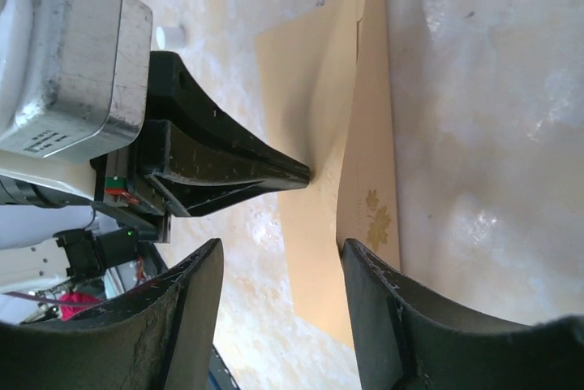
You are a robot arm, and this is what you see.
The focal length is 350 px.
Euclidean distance, fingertips → the gold maple leaf near 377,235, in inches? Just the number. 2.3
Distance from the jaw tips to the small white cap near 169,34 along the approach axis, in inches? Just the number. 9.5
How far in the gripper's pointing direction does the envelope near 322,53 lie beyond the fingertips, in inches? Just the number. 4.5
Should you shift left or right to be lined up with the envelope near 322,53? right
